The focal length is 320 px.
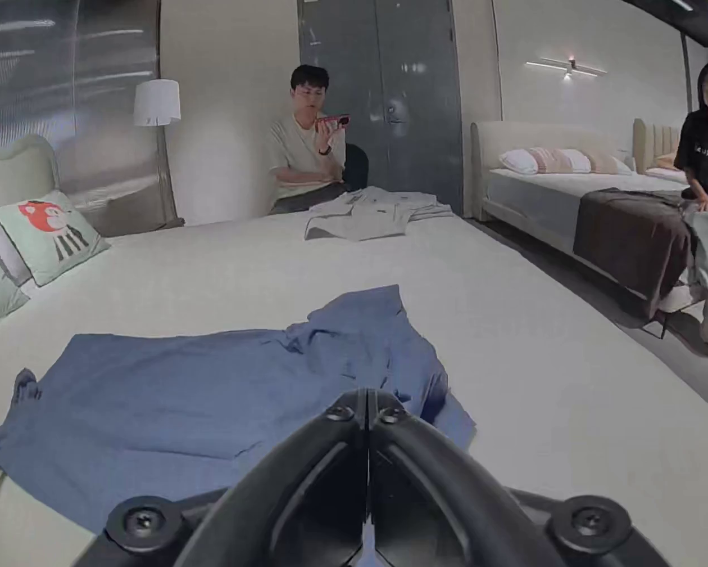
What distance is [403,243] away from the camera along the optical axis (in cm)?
80.1

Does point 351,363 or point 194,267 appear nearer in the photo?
point 351,363

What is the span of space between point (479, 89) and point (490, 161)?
752 millimetres

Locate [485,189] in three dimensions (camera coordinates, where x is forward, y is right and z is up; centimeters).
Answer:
(264.6, 119.5, 83.8)

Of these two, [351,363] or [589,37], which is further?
[589,37]

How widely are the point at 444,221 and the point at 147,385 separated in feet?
2.918

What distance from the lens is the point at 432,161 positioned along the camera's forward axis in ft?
9.090

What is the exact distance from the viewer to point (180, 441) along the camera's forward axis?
28.4cm

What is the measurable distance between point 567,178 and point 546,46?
5.772 feet

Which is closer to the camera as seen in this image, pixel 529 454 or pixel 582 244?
pixel 529 454

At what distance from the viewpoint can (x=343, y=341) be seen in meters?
0.385

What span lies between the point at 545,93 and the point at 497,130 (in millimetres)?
859

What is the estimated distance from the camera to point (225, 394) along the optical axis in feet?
1.150

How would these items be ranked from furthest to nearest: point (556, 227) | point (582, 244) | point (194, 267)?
point (556, 227) → point (582, 244) → point (194, 267)

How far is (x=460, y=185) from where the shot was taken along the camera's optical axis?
2882 millimetres

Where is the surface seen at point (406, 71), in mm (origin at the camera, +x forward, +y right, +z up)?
(2413, 451, 1889)

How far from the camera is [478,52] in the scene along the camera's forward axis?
2.329 metres

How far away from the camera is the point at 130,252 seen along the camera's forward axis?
100.9 centimetres

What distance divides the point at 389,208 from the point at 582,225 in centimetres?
116.9

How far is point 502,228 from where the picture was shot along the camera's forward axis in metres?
2.575

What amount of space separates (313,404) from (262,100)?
2843 mm

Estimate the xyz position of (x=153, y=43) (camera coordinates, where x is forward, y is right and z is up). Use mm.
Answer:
(2033, -1946, 2163)

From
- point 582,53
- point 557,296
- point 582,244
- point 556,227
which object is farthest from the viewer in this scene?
point 582,53
